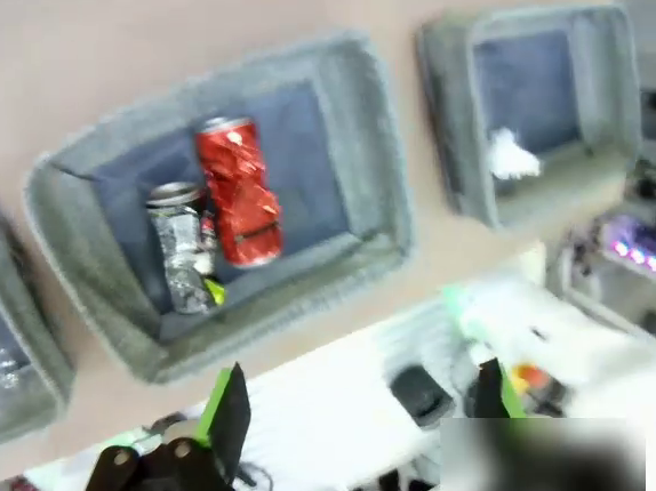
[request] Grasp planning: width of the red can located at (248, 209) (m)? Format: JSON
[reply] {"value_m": 0.046}
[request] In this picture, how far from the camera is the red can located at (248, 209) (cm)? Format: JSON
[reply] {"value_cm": 33.4}
